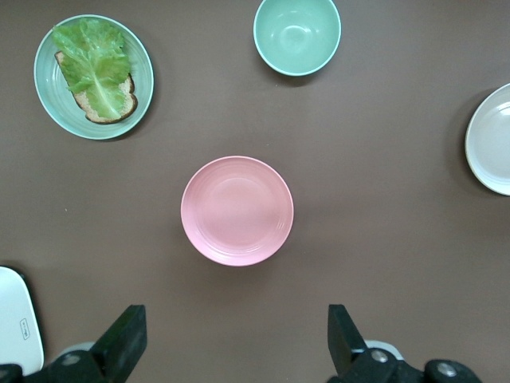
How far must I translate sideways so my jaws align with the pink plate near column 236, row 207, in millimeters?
29 mm to the left
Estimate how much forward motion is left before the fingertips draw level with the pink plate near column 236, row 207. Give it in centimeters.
40 cm
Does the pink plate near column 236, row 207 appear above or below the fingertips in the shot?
above
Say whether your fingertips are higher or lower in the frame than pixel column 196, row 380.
higher
